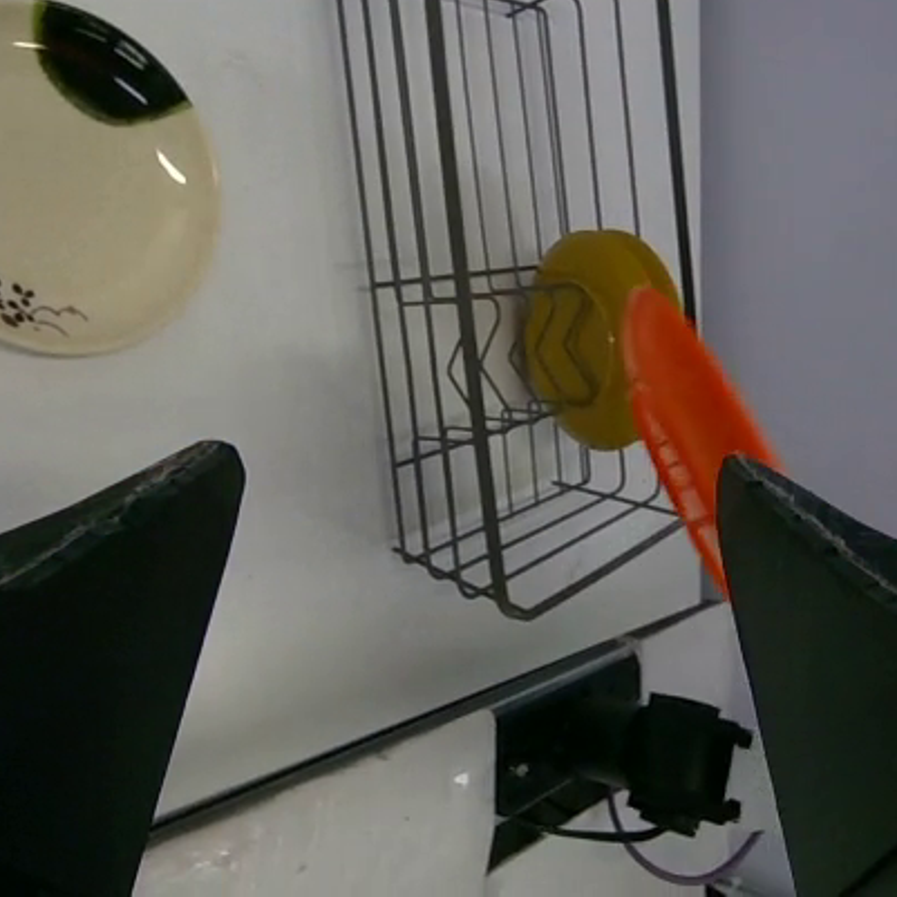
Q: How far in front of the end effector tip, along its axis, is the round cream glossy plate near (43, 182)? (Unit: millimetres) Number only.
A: 222
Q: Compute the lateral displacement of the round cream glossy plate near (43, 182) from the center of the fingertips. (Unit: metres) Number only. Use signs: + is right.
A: -0.199
